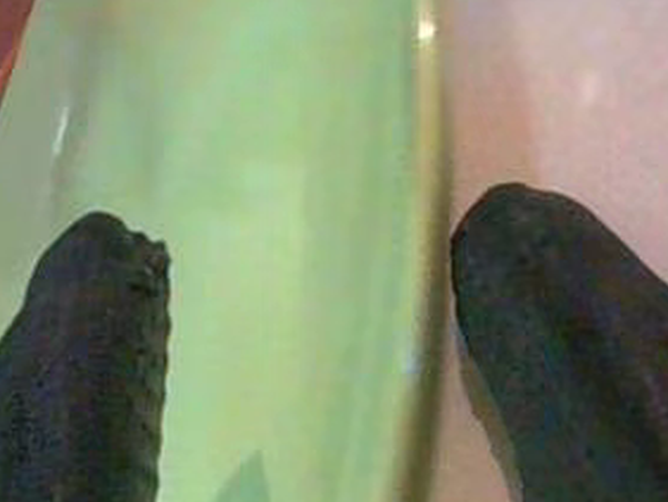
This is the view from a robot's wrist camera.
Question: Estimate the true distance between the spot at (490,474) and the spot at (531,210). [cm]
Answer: My estimate is 2.9 centimetres.

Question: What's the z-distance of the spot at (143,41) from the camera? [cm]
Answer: Its depth is about 21.7 centimetres.

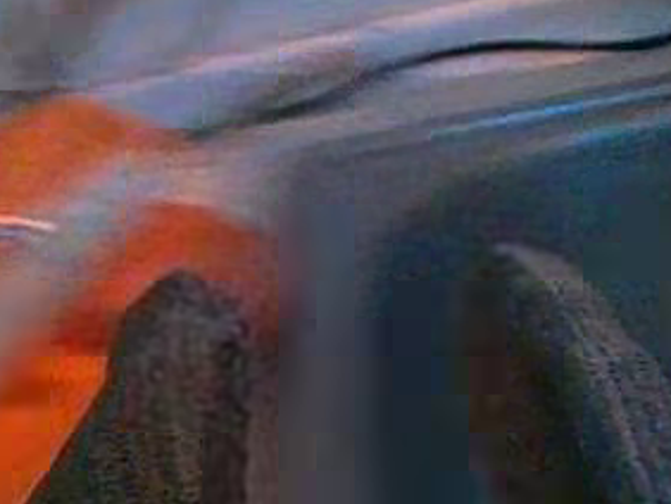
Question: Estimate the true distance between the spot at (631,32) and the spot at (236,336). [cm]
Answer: My estimate is 43.8 centimetres.

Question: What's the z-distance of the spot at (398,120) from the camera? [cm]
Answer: Its depth is about 47.0 centimetres.

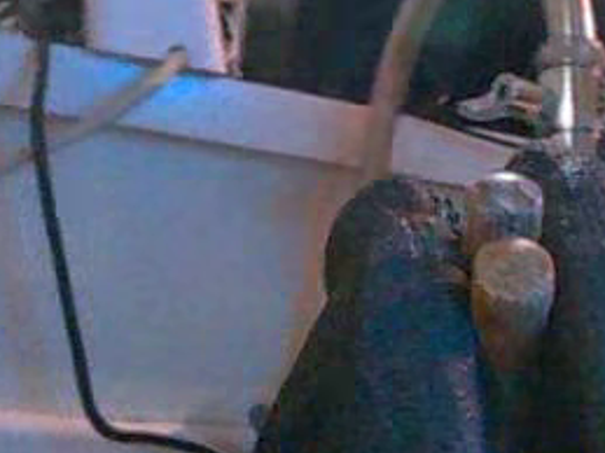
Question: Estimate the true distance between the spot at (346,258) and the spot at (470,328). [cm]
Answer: My estimate is 1.4 centimetres.

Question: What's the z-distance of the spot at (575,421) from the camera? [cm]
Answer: Its depth is about 6.6 centimetres.

